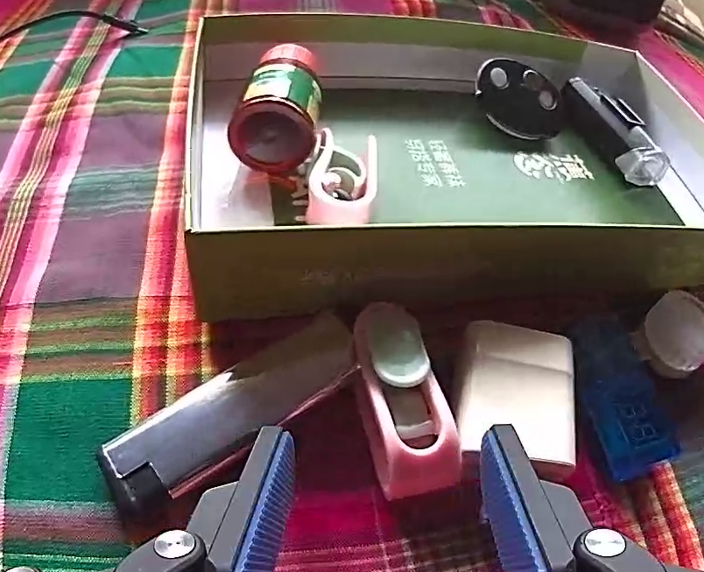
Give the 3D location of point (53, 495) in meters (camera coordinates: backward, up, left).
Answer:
(-0.118, -0.054, 0.079)

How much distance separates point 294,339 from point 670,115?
23.9 cm

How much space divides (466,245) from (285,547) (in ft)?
0.307

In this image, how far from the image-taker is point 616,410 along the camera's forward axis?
0.459 feet

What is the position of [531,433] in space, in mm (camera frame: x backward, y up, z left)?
(-127, -37, -45)

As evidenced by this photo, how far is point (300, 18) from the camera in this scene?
0.227m

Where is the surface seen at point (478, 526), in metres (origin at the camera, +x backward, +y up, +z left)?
(-0.128, -0.063, -0.032)

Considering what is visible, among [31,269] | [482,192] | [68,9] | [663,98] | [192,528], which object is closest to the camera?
[192,528]

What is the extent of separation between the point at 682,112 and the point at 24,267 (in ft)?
1.017

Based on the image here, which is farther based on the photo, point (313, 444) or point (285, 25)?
point (285, 25)

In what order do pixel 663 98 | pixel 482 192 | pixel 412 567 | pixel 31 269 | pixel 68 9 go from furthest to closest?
pixel 68 9, pixel 663 98, pixel 482 192, pixel 31 269, pixel 412 567

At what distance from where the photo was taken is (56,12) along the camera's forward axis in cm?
29.8

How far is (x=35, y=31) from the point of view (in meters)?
0.277

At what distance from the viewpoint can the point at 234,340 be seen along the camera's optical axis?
0.507 ft

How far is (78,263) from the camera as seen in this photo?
0.166 m

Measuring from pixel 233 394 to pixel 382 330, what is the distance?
0.042 meters

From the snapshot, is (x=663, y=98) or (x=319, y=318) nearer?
(x=319, y=318)

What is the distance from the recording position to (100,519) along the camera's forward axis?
11.7 centimetres

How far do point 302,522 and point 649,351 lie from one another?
0.411 ft

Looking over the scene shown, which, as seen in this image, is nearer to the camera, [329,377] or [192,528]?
[192,528]

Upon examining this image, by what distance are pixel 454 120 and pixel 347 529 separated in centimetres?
18.7

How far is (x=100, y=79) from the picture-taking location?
0.236m

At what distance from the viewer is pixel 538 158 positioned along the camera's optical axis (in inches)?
9.10
